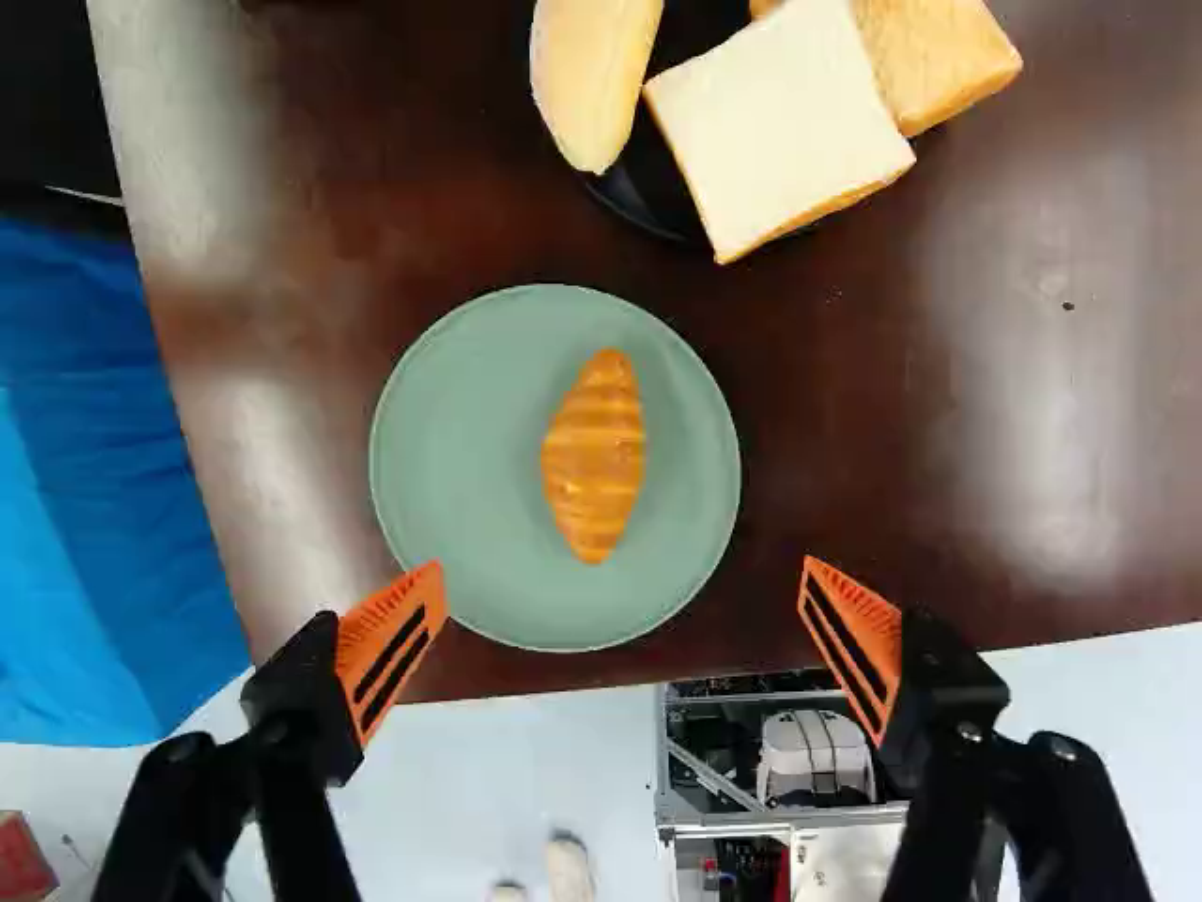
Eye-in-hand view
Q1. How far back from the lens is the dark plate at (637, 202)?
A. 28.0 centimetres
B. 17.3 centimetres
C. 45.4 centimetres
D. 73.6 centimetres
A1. A.

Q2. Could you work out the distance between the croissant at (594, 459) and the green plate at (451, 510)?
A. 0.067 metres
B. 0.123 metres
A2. B.

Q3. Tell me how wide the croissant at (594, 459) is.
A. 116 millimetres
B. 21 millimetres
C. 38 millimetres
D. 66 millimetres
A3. D.

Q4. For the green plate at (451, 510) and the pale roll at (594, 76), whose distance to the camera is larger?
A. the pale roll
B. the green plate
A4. B.

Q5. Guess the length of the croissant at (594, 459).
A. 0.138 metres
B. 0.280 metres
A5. A.

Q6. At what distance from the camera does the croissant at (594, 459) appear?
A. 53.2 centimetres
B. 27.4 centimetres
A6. B.

